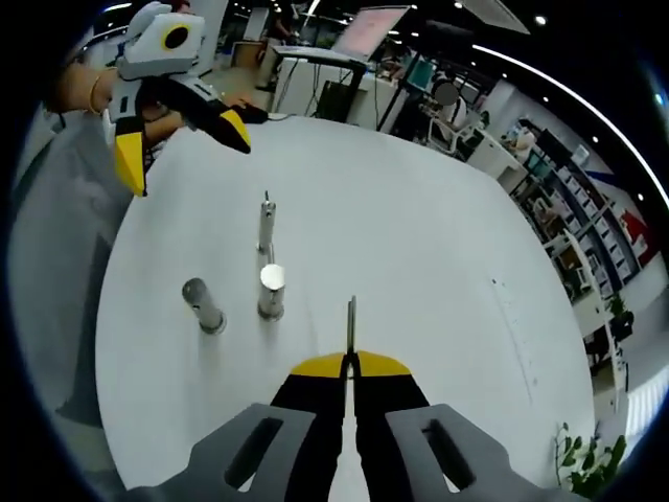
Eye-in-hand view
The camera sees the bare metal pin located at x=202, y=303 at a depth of 4.7 inches.
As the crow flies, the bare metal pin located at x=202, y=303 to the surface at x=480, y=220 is 22.2 inches.
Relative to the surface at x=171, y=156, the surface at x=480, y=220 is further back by 8.3 inches.
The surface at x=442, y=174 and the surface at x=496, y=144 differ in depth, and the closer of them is the surface at x=442, y=174.
